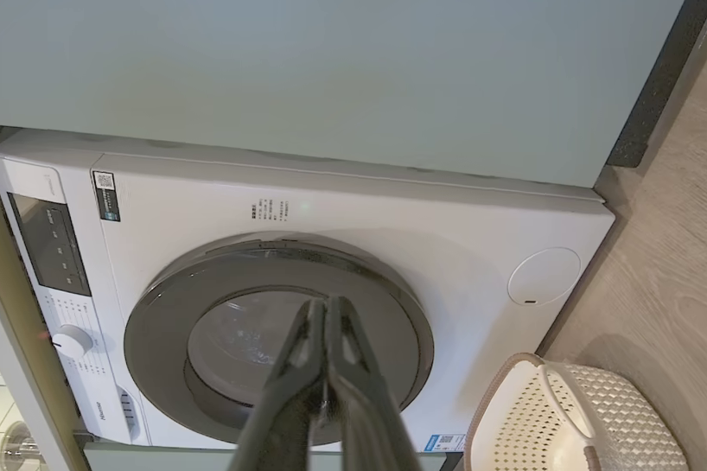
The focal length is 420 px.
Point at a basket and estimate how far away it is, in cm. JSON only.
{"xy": [563, 459], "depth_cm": 69.2}
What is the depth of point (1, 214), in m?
0.569
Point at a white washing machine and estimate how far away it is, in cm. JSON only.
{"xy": [183, 238], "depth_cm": 55.8}
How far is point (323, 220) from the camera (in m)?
0.557
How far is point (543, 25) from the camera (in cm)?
45.2
